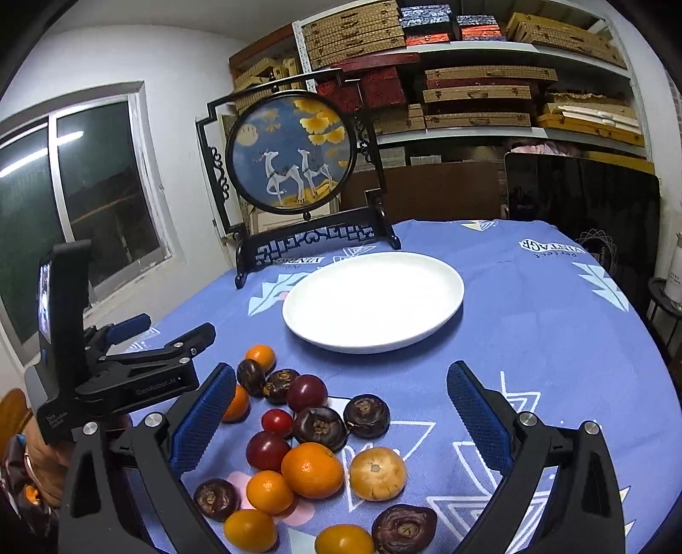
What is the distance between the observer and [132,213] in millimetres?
1063

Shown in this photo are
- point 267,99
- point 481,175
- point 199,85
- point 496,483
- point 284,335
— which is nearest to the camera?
point 496,483

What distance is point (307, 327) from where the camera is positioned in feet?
1.155

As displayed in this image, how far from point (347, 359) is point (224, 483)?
192 millimetres

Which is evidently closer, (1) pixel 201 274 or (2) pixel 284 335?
(2) pixel 284 335

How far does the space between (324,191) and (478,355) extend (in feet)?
1.591

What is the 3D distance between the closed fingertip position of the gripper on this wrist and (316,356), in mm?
192

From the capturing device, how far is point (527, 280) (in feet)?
1.117

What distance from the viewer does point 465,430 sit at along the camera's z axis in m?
0.181

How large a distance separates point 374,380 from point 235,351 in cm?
20.9

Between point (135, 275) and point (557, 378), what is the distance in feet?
5.279

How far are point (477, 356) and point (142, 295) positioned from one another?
1.441 m

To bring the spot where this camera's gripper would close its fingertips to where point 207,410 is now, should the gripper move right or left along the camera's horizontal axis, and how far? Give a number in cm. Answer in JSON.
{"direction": "left", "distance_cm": 5.3}

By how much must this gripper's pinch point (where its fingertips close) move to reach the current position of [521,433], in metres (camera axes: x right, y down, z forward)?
(0.054, 0.008, -0.071)

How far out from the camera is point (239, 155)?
521mm

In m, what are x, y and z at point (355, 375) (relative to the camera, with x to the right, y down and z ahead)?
(0.014, 0.092, 0.274)

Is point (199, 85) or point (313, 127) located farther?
point (199, 85)

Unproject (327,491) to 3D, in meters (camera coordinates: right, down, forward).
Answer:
(-0.011, 0.137, 0.140)

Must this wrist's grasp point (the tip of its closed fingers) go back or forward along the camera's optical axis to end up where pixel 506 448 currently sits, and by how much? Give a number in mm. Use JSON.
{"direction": "back", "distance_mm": 72}

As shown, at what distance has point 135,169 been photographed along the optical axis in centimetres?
100.8

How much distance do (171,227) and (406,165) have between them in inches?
51.18

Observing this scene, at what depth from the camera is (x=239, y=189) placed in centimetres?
55.5

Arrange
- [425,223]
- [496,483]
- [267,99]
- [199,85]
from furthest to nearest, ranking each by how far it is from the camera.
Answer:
[199,85] → [425,223] → [267,99] → [496,483]

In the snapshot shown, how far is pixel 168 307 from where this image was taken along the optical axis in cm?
121.2

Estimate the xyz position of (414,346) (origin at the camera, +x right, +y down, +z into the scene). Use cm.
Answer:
(8.3, 6.5, 29.3)

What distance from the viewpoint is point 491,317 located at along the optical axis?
29.9 cm

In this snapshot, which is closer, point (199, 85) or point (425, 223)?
point (425, 223)
